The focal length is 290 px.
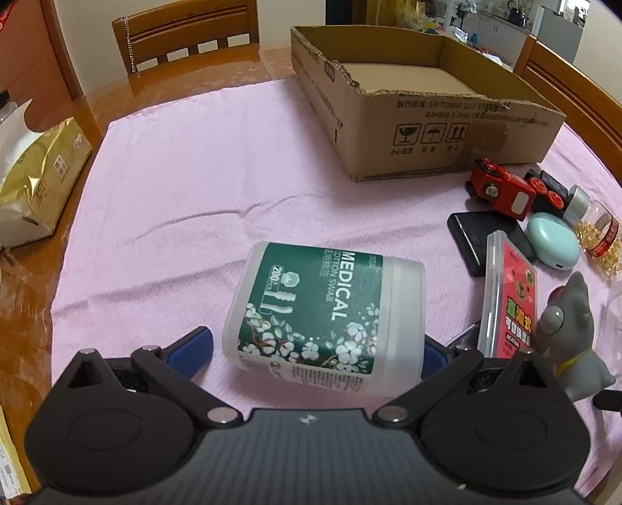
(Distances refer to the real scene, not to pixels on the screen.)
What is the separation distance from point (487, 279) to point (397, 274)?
0.068 m

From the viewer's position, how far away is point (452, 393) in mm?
67

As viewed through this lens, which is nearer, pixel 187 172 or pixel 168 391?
pixel 168 391

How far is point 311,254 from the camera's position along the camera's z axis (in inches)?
5.15

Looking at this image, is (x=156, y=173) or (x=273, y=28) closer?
(x=156, y=173)

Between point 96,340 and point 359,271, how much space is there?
0.166 meters

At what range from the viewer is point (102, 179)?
228mm

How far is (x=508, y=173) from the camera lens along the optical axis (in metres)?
0.185

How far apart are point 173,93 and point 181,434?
0.419 metres

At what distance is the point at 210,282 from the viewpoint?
0.169m

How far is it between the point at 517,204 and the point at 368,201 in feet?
0.390

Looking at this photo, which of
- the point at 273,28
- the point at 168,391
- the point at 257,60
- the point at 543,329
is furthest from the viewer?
the point at 273,28

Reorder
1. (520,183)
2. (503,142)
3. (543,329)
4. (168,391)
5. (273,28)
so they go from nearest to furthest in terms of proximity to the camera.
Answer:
(168,391)
(543,329)
(520,183)
(503,142)
(273,28)

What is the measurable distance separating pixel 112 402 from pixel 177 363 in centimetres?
4.9

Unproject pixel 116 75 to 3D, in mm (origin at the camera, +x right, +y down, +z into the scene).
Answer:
(-1318, -1284, 1359)

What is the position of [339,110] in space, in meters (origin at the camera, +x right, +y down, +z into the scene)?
(0.023, -0.111, 0.193)

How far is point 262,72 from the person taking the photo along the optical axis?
0.347m

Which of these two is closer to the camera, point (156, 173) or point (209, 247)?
point (209, 247)

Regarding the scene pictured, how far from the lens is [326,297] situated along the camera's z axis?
0.119m

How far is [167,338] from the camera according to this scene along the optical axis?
0.489ft

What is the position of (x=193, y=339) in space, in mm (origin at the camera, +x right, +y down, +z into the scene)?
(-53, 36, 123)

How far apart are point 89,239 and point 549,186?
0.402 metres

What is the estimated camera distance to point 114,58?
1.252m
